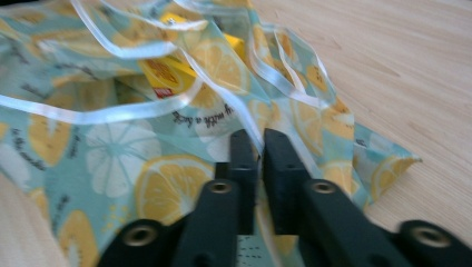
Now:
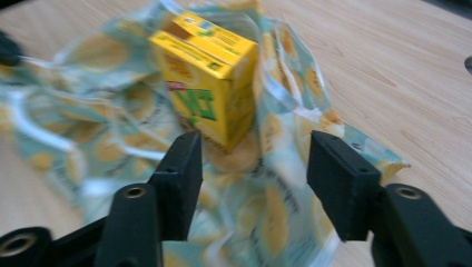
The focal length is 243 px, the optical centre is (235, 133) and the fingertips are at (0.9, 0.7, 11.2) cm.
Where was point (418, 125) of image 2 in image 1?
[426, 115]
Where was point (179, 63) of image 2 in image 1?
[162, 68]
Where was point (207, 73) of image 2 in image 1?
[191, 76]
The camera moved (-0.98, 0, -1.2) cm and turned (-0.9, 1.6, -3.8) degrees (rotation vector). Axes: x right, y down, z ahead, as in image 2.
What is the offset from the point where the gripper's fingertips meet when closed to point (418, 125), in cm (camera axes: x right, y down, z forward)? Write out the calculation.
In image 1: (426, 115)
Lens distortion: small
Corrected for the turn = (426, 115) rotated by (0.9, -1.6, 3.8) degrees = (416, 124)
Shift in x = 416 - 418 = -2 px, too small to triangulate
Estimated depth ~ 24.9 cm
Right of the camera = (x - centre x) * depth / focal length = (418 - 235) * 24.9 / 243 = 18.8 cm
Down from the camera = (y - centre y) * depth / focal length = (125 - 133) * 24.9 / 243 = -0.8 cm
Offset = (right, down, depth) - fingertips = (18.8, -0.8, 24.9) - (0.9, 0.7, 11.2) = (17.9, -1.5, 13.7) cm
Between the fingers? no
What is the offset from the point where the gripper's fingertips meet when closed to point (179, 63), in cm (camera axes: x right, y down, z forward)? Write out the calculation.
In image 1: (162, 68)
Lens distortion: small
Corrected for the turn = (162, 68) rotated by (0.9, -1.6, 3.8) degrees = (159, 58)
Shift in x = 159 - 179 = -20 px
Pixels from centre = 159 - 235 = -76 px
Depth = (focal length * move right - pixels from centre * move ahead) / shift = (243 * (-0.98) - (-76) * (-1.2)) / (-20) = (-238.14 - 91.2) / (-20) = -329.34 / (-20) = 16.5 cm
Right of the camera = (x - centre x) * depth / focal length = (179 - 235) * 16.5 / 243 = -3.8 cm
Down from the camera = (y - centre y) * depth / focal length = (63 - 133) * 16.5 / 243 = -4.8 cm
Offset = (right, down, depth) - fingertips = (-3.8, -4.8, 16.5) - (0.9, 0.7, 11.2) = (-4.7, -5.5, 5.3) cm
Between the fingers? no
